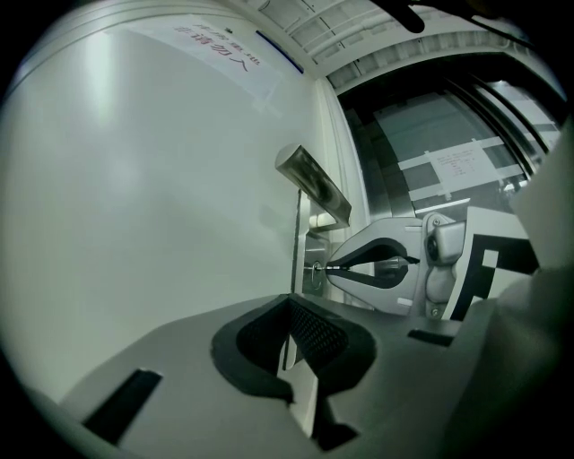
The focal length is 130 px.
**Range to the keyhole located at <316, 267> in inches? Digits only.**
6.9

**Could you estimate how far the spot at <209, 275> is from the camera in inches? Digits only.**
3.7

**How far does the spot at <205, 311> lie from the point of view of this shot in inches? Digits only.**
3.4

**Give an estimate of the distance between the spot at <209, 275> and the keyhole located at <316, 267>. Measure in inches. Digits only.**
5.1

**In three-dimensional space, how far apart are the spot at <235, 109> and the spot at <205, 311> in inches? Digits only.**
8.8

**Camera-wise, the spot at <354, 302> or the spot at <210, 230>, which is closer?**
spot at <210, 230>

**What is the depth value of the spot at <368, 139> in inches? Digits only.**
21.5

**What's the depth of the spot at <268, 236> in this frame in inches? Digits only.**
5.7

